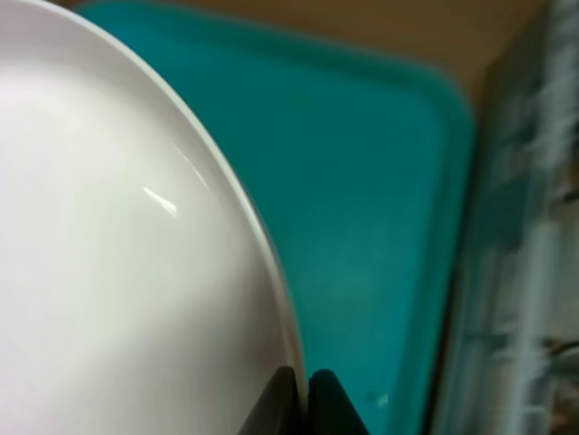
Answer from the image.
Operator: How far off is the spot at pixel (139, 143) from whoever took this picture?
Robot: About 4.3 inches
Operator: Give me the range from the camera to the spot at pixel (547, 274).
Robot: About 7.6 inches
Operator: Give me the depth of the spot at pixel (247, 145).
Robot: About 12.5 inches
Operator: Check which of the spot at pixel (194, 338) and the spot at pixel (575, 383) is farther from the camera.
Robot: The spot at pixel (575, 383)
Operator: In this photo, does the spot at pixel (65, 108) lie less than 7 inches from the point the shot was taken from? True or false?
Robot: True
